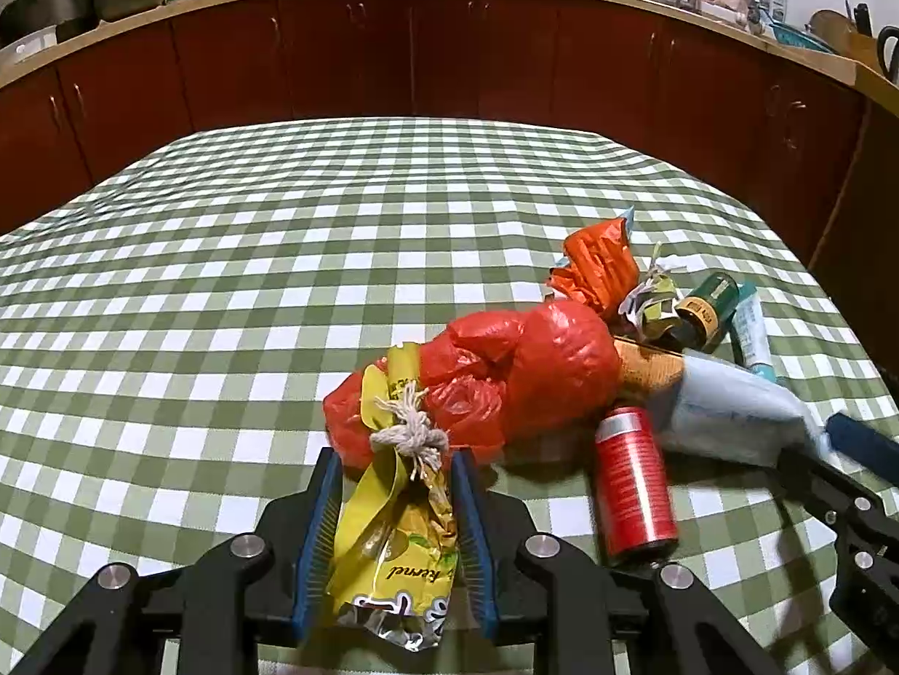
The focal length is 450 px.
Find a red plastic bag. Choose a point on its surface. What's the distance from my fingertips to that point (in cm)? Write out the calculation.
Where the fingertips would meet: pixel (399, 471), depth ≈ 13.1 cm
Red plastic bag: pixel (564, 372), depth ≈ 13.4 cm
Forward = object depth - fingertip depth = 13.4 - 13.1 = 0.3 cm
Right of the fingertips ≈ 5.2 cm
Down from the fingertips ≈ -2.9 cm
Distance = √(forward² + right² + down²) = √(0.3² + 5.2² + (-2.9)²) = 6.0 cm
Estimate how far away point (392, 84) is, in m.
1.67
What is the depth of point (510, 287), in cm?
22.2
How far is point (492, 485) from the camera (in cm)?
15.0
